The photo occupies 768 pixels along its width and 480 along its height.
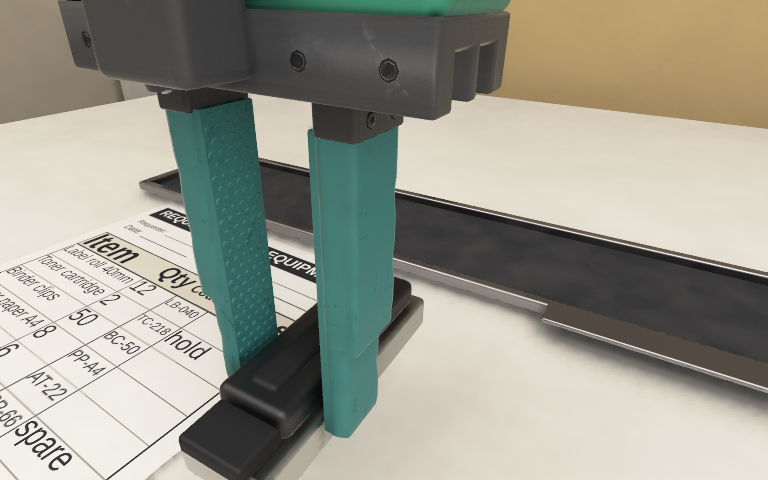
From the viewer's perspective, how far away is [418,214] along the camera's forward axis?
1.708 feet

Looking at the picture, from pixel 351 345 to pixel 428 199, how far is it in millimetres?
398

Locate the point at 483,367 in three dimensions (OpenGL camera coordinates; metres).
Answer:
(0.067, -0.086, -0.320)

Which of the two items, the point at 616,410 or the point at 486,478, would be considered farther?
the point at 616,410

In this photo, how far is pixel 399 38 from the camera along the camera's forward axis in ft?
0.312

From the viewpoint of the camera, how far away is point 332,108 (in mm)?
121

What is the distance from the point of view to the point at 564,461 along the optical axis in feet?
0.844

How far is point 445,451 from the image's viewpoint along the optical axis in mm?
262

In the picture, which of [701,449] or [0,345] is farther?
[0,345]

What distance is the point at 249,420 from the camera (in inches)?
6.79

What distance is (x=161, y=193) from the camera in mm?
558

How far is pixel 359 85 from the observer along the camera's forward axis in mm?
104

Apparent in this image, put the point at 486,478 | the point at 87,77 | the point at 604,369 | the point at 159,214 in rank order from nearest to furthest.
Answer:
the point at 486,478
the point at 604,369
the point at 159,214
the point at 87,77

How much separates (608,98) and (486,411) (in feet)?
3.565

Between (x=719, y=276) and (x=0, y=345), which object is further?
(x=719, y=276)

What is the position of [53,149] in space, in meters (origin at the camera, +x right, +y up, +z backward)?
(-0.509, 0.139, -0.727)

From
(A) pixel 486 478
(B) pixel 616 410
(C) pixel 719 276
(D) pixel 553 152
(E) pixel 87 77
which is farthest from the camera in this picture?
(E) pixel 87 77

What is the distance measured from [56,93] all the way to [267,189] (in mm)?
2153

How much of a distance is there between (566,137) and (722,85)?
1.598 ft

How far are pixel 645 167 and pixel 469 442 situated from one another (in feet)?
1.926

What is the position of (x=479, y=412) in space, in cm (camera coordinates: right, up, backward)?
(5.8, -10.4, -28.6)

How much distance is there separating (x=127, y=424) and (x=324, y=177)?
22.8 centimetres

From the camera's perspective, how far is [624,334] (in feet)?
1.063
